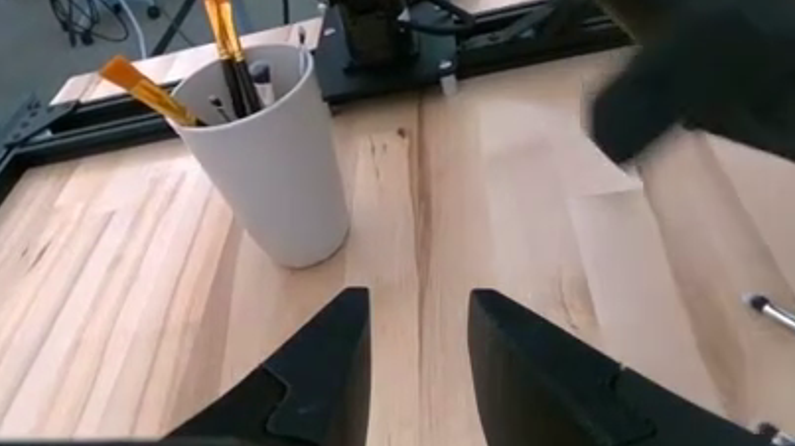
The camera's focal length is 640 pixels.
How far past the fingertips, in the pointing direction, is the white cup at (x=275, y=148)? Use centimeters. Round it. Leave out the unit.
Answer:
23
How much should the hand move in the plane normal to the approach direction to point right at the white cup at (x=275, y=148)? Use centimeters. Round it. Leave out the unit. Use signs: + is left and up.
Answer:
(+6, -3)
